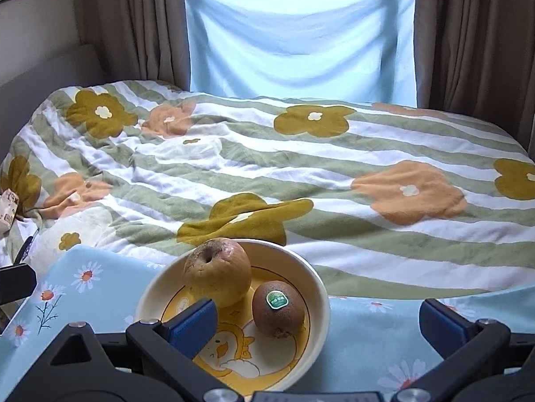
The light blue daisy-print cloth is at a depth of 31.6 centimetres.
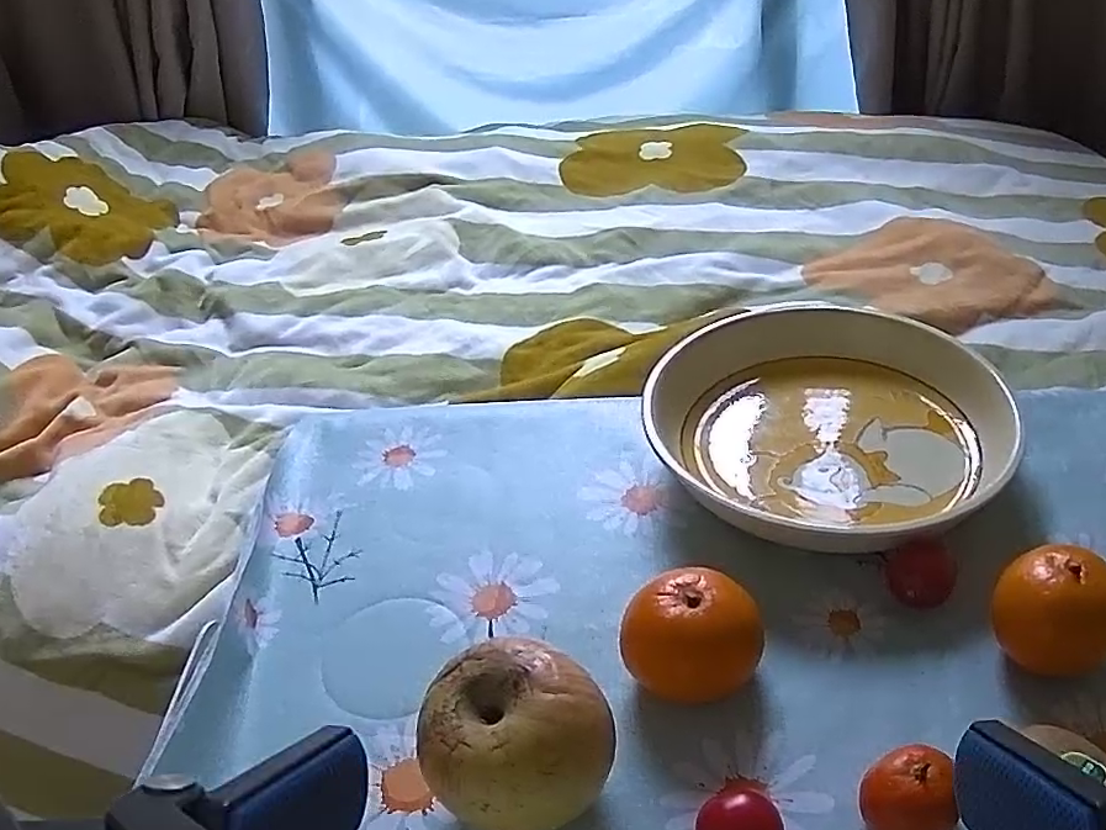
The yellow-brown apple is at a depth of 30.2 centimetres.
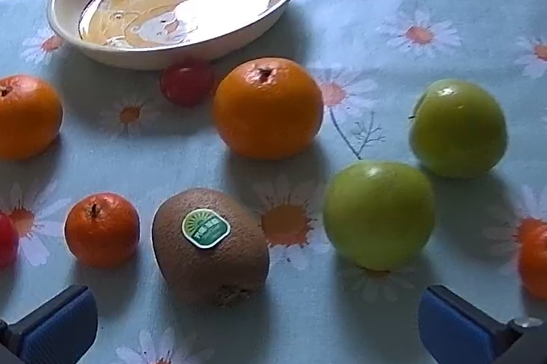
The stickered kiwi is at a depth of 23.0 centimetres.
